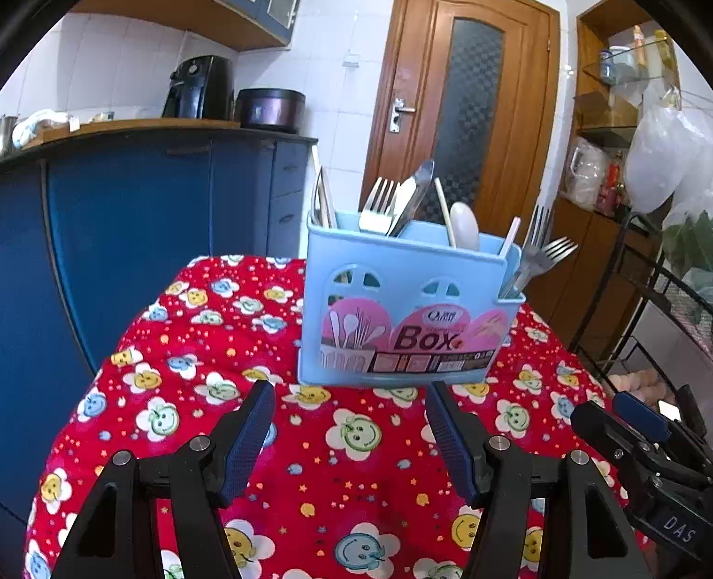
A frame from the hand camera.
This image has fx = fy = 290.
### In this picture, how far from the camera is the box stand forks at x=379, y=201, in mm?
Its depth is about 229 millimetres.

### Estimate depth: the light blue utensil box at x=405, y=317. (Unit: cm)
Depth: 20.6 centimetres.

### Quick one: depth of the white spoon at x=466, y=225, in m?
Roughly 0.243 metres.

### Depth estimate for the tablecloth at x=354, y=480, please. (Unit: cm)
The tablecloth at x=354, y=480 sits about 15.9 centimetres away.

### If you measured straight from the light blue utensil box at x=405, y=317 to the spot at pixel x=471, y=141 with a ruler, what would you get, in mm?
My estimate is 1312 millimetres.

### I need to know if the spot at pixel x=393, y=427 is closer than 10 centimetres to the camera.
no

